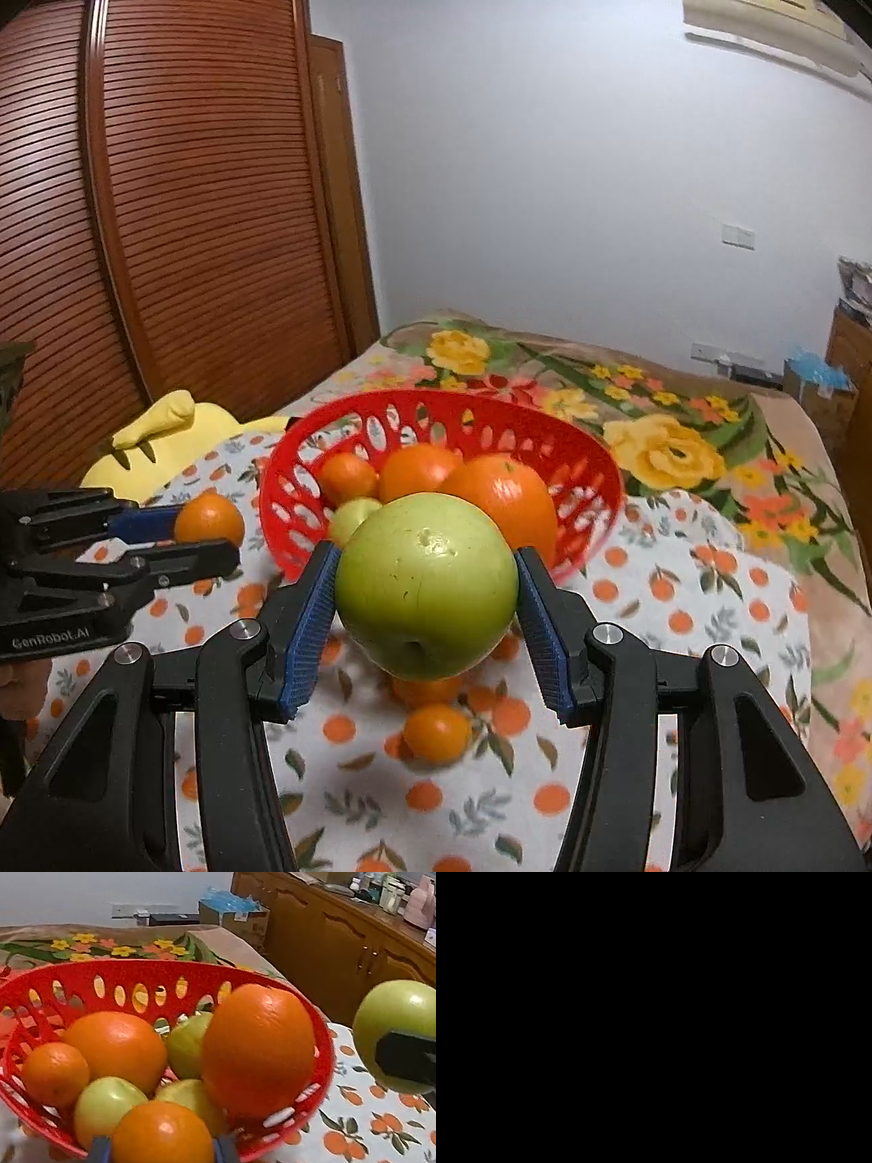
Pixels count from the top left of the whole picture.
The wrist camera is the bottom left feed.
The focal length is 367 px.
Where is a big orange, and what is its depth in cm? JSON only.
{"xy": [258, 1050], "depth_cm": 20.9}
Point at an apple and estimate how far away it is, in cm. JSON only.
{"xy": [407, 1026], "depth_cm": 12.5}
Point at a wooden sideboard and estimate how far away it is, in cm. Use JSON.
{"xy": [347, 943], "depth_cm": 141.9}
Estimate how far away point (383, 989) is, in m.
0.140
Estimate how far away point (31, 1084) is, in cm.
22.6
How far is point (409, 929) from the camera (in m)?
1.231
